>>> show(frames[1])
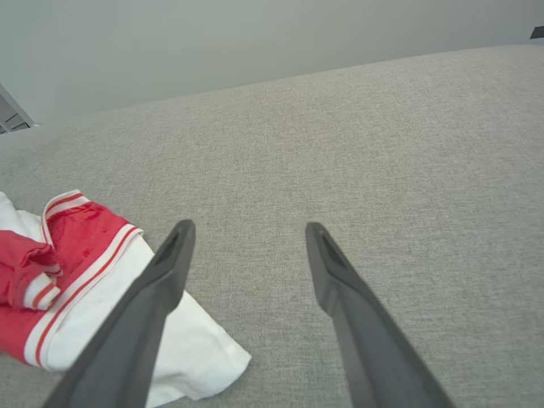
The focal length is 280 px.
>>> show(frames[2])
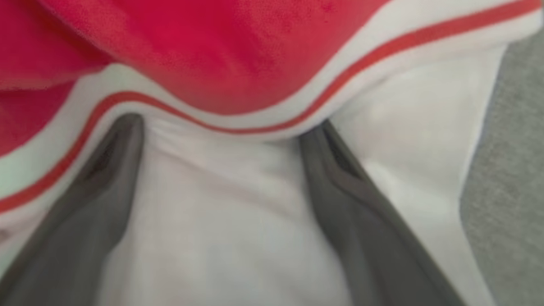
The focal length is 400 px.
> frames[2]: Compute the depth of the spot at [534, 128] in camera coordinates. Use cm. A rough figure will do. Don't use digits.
Nine centimetres.
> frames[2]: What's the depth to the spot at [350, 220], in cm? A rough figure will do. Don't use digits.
Eight centimetres.
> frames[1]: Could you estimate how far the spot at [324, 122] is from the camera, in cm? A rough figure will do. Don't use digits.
Twenty-nine centimetres.
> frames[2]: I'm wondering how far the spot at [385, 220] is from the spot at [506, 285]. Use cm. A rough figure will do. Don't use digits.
Three centimetres.
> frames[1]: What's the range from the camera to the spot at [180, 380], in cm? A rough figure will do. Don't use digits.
Fourteen centimetres.
